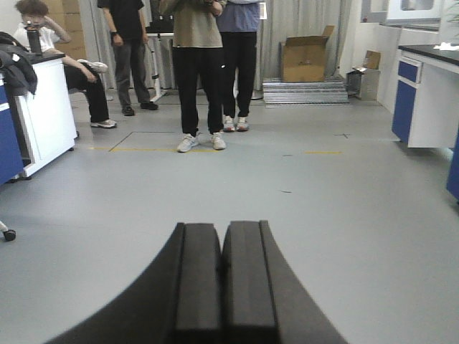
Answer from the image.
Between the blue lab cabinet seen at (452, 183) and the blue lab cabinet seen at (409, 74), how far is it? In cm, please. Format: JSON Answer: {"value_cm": 96.1}
